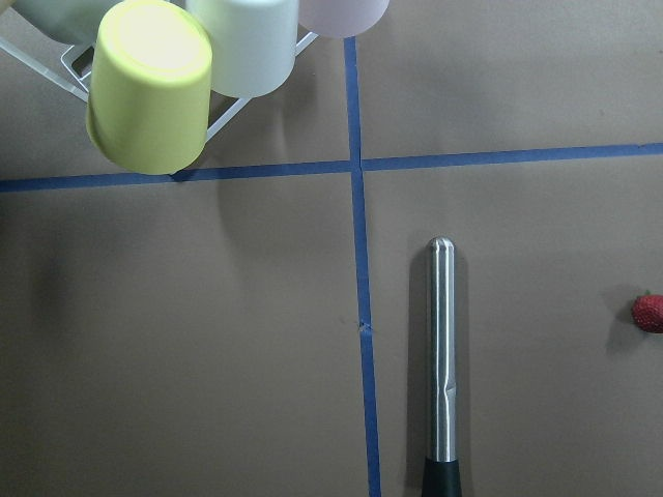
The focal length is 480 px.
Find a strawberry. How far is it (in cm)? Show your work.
Location: (647, 305)
Endpoints: (646, 294), (646, 331)
Span in pixels = 331 - 294 = 37 px
Physical span ≈ 2.9 cm
Depth = focal length · physical span / span in pixels = 480 · 2.9 / 37 = 37.6 cm
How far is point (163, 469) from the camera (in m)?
0.39
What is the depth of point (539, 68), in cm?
39.8
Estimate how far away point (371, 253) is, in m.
0.40
